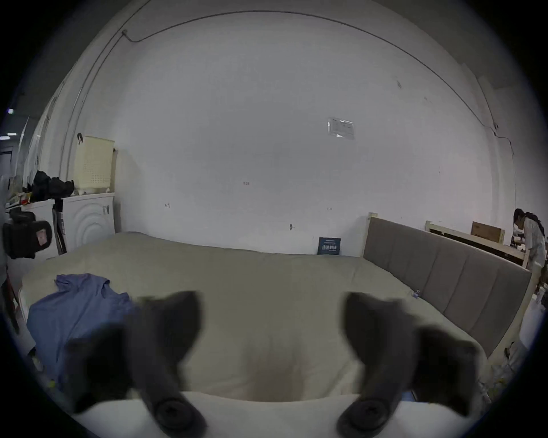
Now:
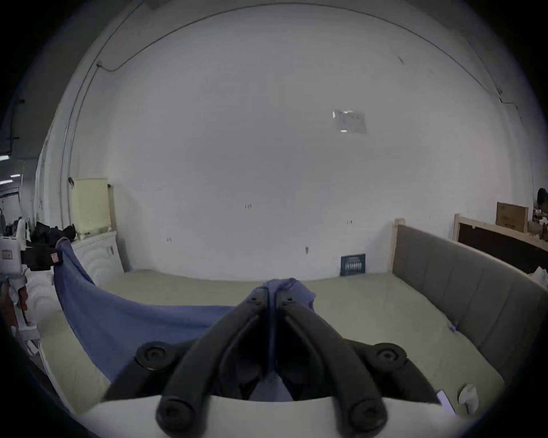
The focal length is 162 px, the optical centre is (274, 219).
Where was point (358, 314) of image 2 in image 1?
[331, 279]
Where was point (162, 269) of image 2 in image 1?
[154, 233]
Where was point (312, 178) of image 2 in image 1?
[303, 168]
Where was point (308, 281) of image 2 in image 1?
[289, 255]
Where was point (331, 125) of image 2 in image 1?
[324, 130]
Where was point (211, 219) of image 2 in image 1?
[211, 190]
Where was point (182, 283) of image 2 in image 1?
[173, 245]
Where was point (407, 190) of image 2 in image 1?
[382, 191]
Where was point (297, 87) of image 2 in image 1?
[303, 93]
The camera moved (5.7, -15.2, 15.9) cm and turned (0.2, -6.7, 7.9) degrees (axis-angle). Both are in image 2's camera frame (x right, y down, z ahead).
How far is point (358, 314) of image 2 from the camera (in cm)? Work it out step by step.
Match in image 1: (331, 279)
Lens distortion: too large to triangulate
Depth ≈ 56.1 cm
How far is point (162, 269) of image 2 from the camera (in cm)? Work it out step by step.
Match in image 1: (154, 233)
Lens distortion: too large to triangulate
Depth ≈ 106.9 cm
